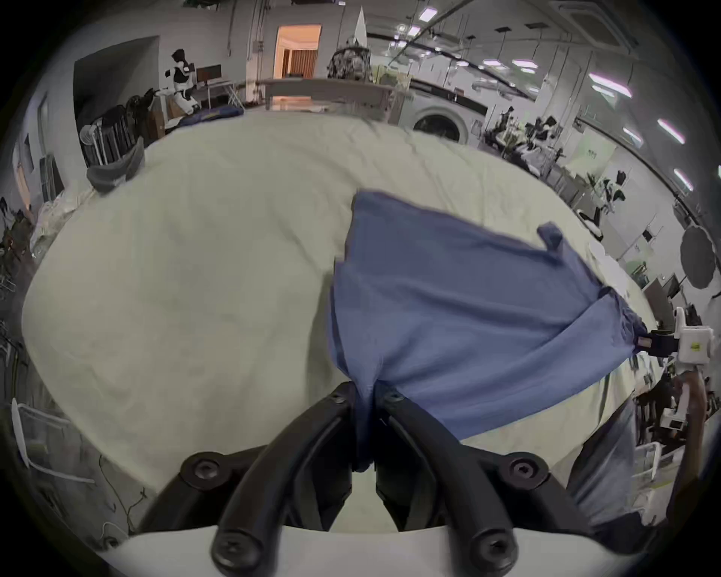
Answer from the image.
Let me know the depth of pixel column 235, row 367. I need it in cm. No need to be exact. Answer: About 15 cm
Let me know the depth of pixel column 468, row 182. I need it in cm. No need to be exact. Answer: About 45 cm
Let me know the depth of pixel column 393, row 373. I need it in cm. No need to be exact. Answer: About 14 cm
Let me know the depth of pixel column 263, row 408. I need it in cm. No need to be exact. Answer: About 14 cm
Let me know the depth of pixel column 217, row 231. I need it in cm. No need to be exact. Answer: About 22 cm
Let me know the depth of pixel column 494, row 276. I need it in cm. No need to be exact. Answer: About 24 cm
